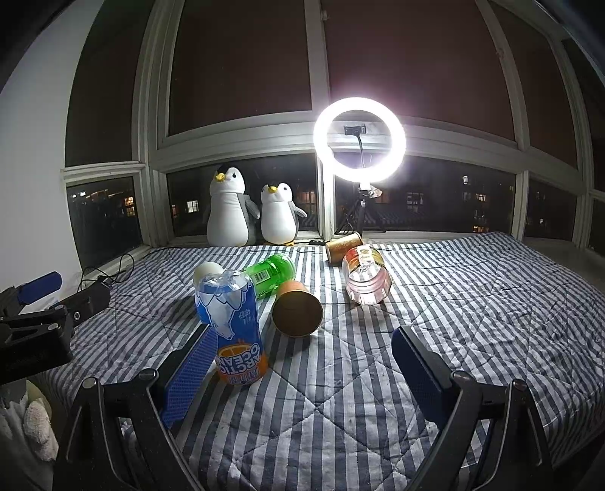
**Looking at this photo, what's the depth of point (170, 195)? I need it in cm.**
87.0

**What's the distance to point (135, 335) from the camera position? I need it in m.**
0.317

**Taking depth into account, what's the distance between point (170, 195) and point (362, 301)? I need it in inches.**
35.6

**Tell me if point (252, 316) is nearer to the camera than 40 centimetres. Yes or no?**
yes

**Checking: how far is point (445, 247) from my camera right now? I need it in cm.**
63.2

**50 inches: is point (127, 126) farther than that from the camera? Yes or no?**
no

